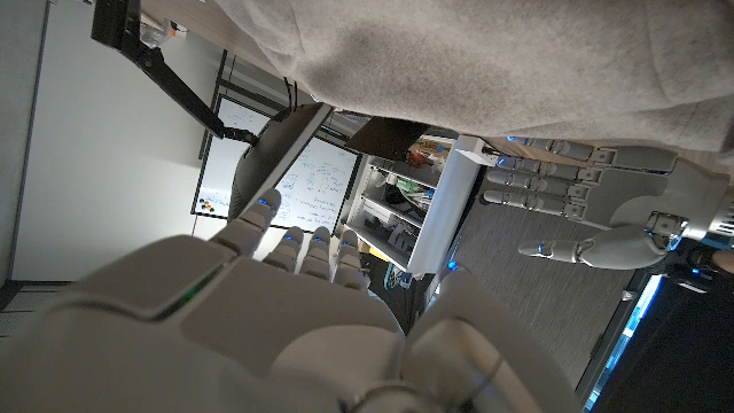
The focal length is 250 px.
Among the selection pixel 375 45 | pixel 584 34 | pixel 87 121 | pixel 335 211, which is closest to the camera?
pixel 584 34

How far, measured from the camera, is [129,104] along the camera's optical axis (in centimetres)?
157.0

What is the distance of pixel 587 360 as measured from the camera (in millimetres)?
1352

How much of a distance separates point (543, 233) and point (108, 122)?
2666 millimetres

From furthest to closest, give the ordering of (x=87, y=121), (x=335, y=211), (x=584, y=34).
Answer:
(x=335, y=211), (x=87, y=121), (x=584, y=34)

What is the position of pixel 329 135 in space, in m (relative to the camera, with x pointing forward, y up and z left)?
(2.099, 0.586, 0.267)

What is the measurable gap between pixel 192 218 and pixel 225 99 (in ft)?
2.849

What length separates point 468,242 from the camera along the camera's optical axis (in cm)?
178.0

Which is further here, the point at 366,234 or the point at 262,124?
the point at 366,234

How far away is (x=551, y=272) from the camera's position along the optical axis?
1.429 metres

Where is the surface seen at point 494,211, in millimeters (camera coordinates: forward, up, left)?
(1686, 6, -881)

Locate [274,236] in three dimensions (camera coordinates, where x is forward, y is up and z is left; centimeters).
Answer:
(221.1, -19.5, 76.1)

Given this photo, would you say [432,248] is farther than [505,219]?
Yes

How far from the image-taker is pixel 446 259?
6.199ft

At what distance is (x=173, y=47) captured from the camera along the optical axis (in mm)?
1470

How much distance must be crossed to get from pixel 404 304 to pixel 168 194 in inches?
76.74

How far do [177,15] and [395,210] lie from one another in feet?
5.582

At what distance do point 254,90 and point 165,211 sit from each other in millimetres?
1022

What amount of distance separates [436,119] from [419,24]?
74 millimetres

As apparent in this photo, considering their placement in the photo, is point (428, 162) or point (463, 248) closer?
point (463, 248)

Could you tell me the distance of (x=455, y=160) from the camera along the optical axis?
169.3 cm

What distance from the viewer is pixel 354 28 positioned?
20.3 cm

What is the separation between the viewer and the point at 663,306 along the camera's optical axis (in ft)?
4.931
